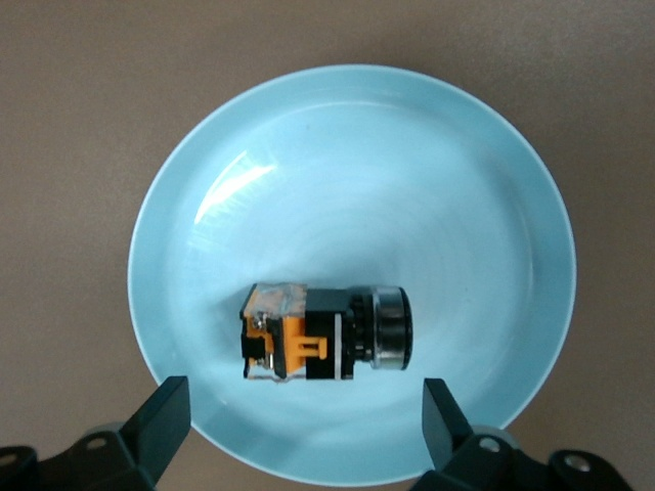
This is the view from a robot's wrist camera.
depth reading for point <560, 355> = 19.5 centimeters.
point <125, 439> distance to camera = 11.2 centimeters.
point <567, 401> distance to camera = 20.1 centimeters.
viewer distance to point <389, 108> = 15.6 centimeters.
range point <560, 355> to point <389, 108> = 14.6 centimeters.
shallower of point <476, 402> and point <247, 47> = Point <247, 47>.
